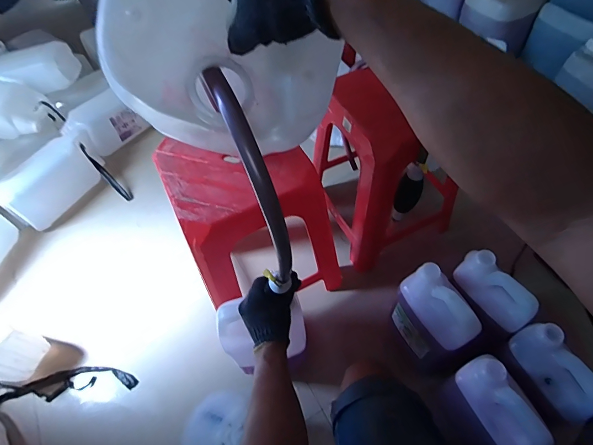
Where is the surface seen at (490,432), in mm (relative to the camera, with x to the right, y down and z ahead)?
(353, 381, 611)

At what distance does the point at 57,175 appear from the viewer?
48.54 inches

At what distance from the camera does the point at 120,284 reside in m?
1.115

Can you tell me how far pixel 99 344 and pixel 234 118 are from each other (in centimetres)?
93.4

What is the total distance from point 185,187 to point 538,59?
1.420 metres

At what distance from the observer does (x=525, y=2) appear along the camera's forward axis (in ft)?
4.183

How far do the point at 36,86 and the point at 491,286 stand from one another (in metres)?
1.567

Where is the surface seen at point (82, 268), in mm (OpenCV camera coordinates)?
(-638, 139, 1126)

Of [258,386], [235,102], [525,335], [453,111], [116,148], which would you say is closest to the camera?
[453,111]

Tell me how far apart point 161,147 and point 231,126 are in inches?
19.81

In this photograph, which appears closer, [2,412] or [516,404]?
[516,404]

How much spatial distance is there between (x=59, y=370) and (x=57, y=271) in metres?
0.279

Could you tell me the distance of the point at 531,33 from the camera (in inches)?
50.99

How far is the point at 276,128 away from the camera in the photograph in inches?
14.85

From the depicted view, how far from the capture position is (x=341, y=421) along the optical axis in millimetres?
666

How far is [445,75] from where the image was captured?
230 millimetres

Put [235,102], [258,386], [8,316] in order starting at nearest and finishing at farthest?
[235,102], [258,386], [8,316]

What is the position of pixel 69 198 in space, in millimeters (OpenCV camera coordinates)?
(-775, -82, 1292)

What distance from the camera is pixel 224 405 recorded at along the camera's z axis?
905 millimetres

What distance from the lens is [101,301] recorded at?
107.4 centimetres

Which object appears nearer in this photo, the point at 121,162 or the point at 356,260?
the point at 356,260

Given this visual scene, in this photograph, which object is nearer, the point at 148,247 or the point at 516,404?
the point at 516,404

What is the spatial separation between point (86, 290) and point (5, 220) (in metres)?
0.408
